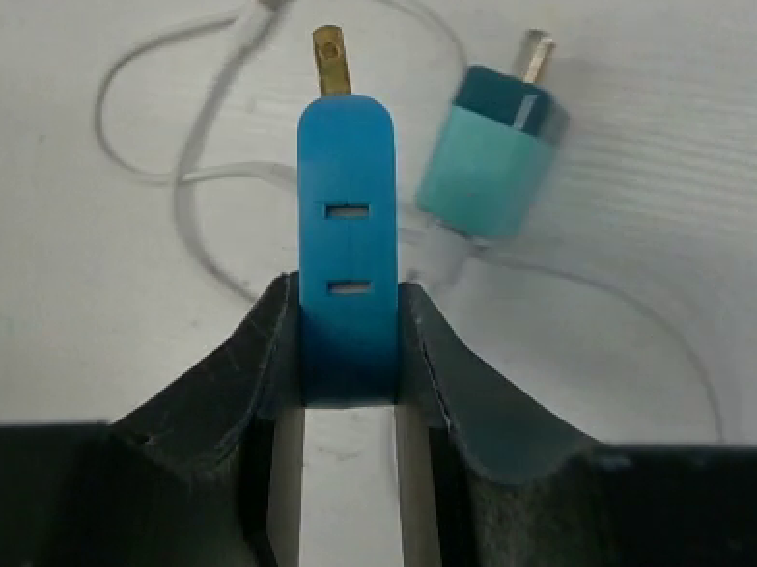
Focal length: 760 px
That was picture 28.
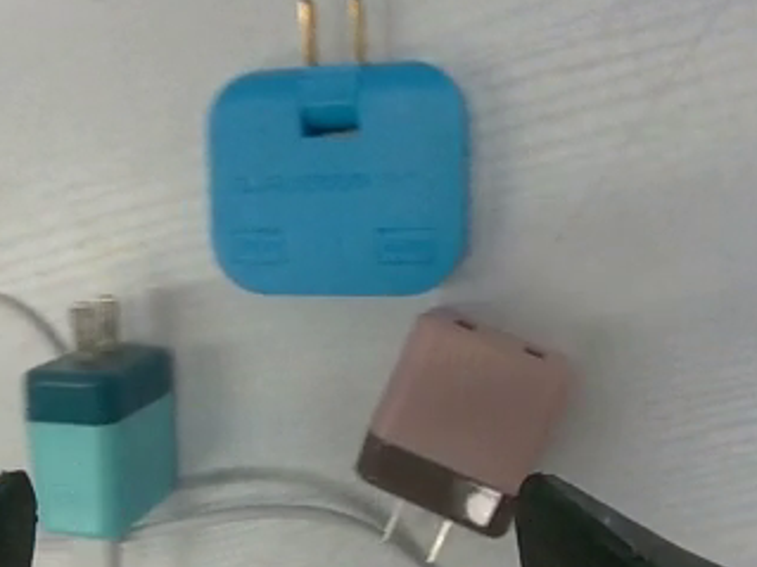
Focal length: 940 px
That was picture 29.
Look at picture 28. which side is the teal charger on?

right

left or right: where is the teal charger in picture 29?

left

